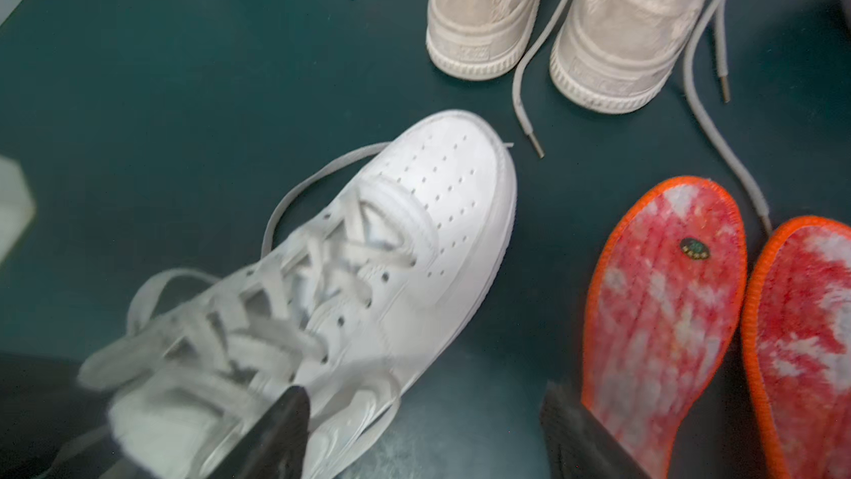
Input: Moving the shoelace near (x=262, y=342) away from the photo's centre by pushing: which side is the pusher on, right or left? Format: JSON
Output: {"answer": "right"}
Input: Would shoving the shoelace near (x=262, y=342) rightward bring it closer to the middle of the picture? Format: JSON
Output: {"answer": "yes"}
